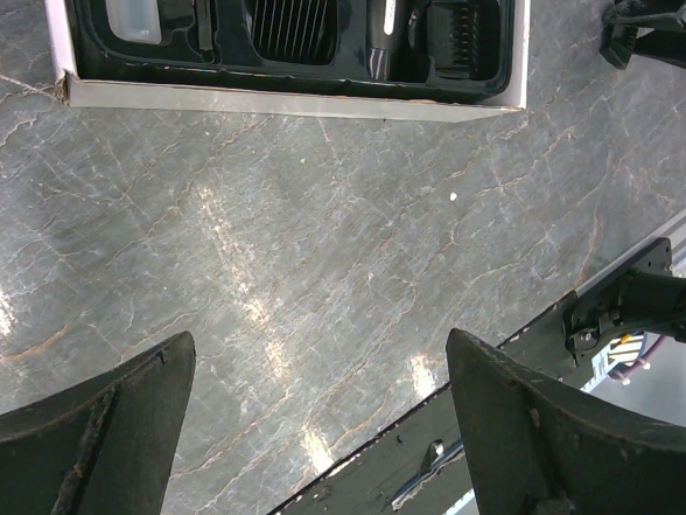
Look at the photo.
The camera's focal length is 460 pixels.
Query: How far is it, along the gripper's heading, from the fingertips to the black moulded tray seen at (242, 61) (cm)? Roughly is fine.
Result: ~13 centimetres.
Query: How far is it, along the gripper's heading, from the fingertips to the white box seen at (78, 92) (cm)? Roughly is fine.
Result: ~11 centimetres.
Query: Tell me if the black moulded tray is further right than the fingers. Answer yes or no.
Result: No.
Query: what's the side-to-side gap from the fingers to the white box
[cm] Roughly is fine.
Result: Left by 11 centimetres.
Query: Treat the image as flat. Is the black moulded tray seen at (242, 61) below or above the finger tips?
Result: Above.
